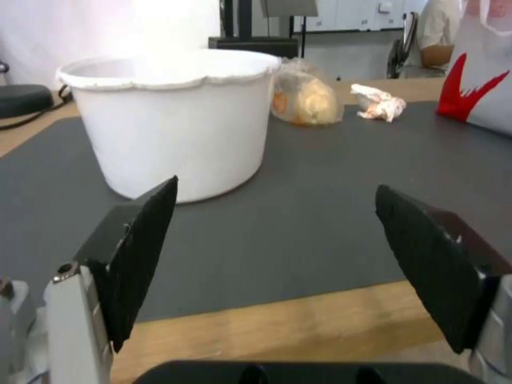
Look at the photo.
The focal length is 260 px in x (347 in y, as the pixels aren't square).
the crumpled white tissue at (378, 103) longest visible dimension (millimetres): 80
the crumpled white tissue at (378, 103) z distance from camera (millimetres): 478
